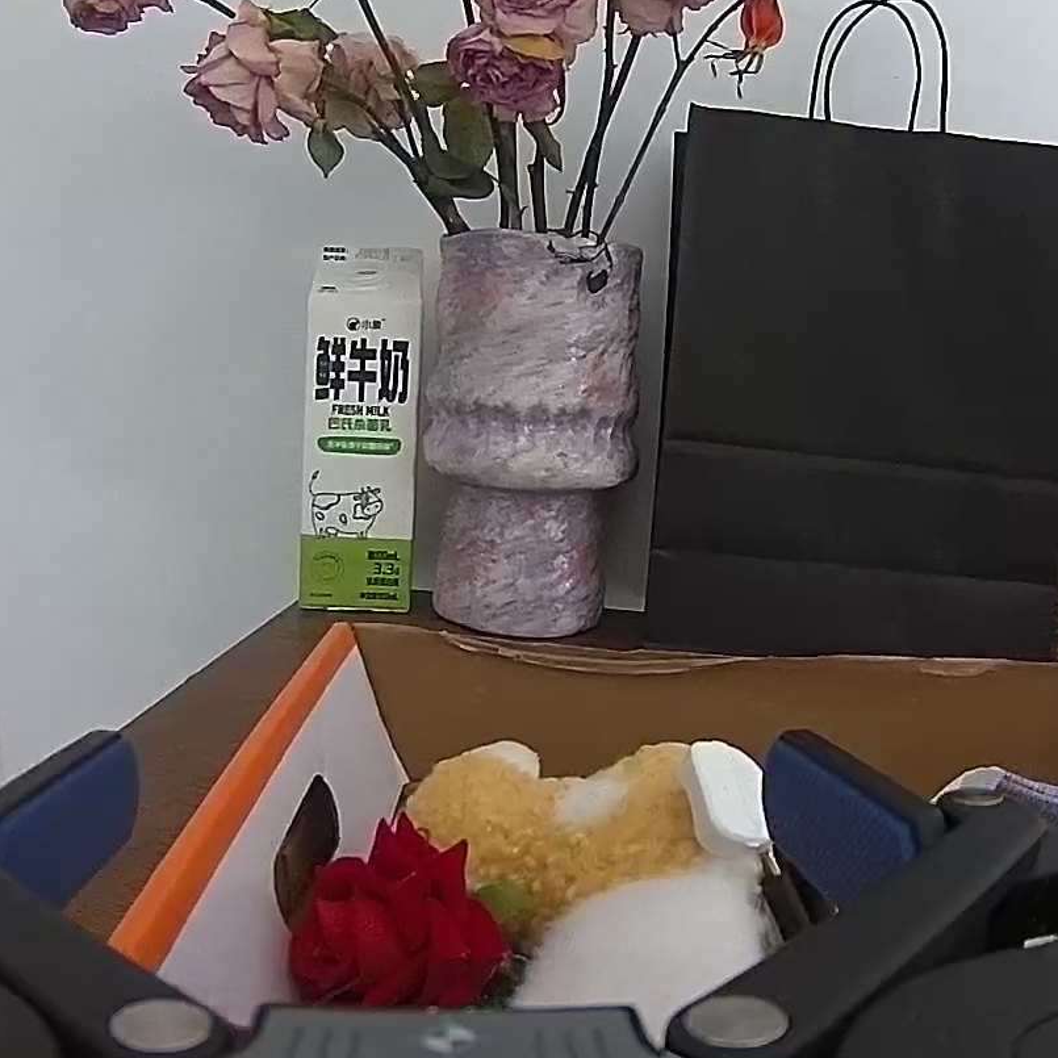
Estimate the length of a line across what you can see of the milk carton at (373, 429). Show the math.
Physical size ≈ 6.9 cm
Opposite edges: (305, 426), (415, 431)
Size in the image = √((415 - 305)² + (431 - 426)²) = 110 px
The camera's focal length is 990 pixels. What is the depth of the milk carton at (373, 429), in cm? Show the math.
Depth = focal length · physical size / size in the image = 990 · 6.9 / 110 = 62.1 cm
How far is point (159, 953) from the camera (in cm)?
16.3
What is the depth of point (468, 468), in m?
0.576
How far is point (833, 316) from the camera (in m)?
0.530
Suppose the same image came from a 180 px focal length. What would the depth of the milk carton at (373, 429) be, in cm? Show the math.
Depth = focal length · physical size / size in the image = 180 · 6.9 / 110 = 11.3 cm
